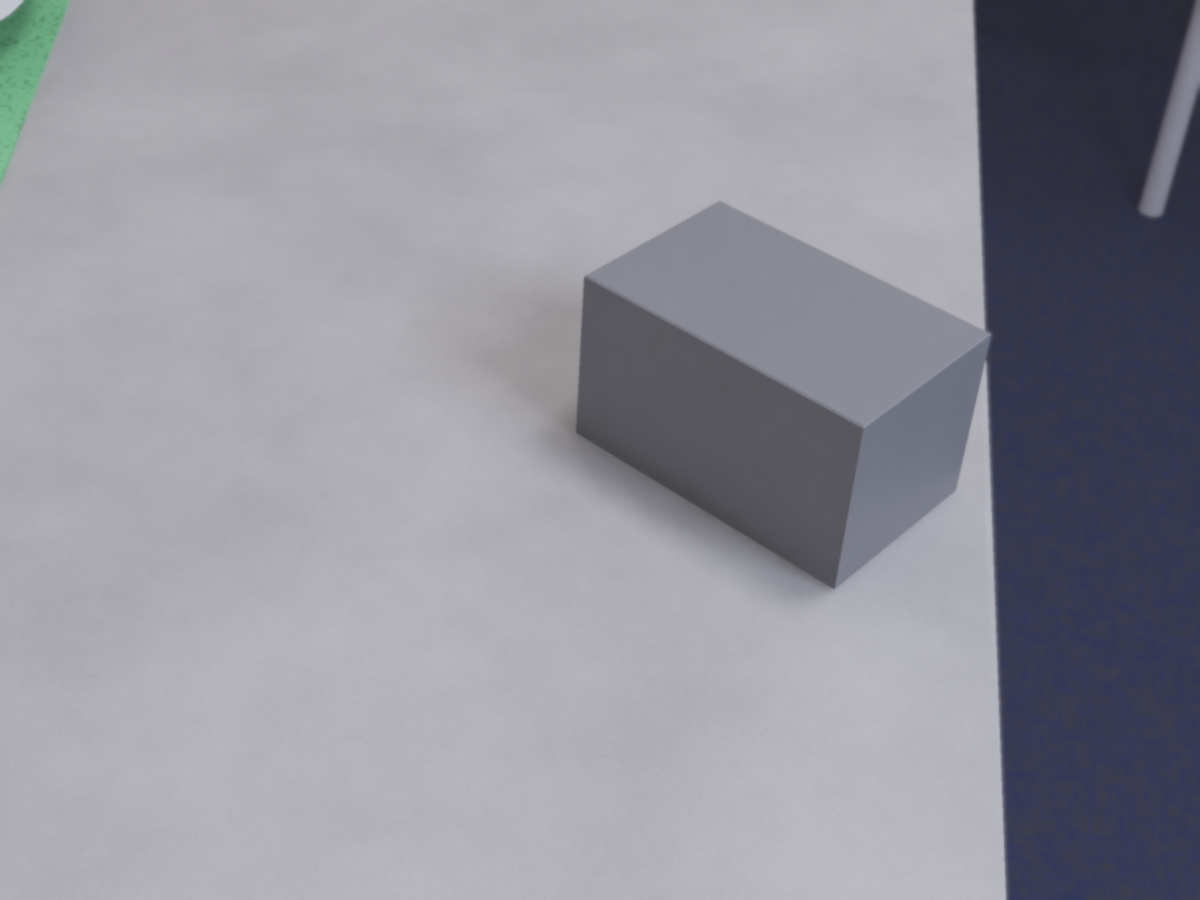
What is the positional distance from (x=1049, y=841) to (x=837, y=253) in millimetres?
956

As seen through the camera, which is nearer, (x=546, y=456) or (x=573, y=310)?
(x=546, y=456)

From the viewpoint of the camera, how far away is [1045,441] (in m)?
1.782

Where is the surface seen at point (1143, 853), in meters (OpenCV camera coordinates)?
(0.421, 0.312, 1.380)

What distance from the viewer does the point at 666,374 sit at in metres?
0.433

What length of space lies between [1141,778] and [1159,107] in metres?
1.208

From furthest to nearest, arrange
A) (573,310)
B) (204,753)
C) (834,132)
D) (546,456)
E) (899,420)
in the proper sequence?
(834,132), (573,310), (546,456), (899,420), (204,753)

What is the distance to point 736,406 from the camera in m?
0.421

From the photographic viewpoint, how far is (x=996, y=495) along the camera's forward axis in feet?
5.617

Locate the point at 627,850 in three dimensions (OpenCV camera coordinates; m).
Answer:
(0.006, 0.082, 0.363)

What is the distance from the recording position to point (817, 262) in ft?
1.468

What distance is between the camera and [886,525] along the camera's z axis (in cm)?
43.3

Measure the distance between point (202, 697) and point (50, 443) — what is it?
0.101 m

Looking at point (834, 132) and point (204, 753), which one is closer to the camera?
point (204, 753)

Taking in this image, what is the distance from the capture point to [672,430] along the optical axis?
44.1cm

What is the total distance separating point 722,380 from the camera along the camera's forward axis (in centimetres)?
42.0

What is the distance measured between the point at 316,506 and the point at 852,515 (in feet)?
0.432

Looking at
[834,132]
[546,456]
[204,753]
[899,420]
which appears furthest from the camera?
[834,132]

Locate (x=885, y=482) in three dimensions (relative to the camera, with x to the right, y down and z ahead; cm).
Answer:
(6.7, 0.8, 42.0)

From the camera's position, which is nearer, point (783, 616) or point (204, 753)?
point (204, 753)

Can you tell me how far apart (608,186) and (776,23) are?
5.54 inches

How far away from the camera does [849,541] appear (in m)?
0.419

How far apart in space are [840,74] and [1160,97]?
189.7 centimetres
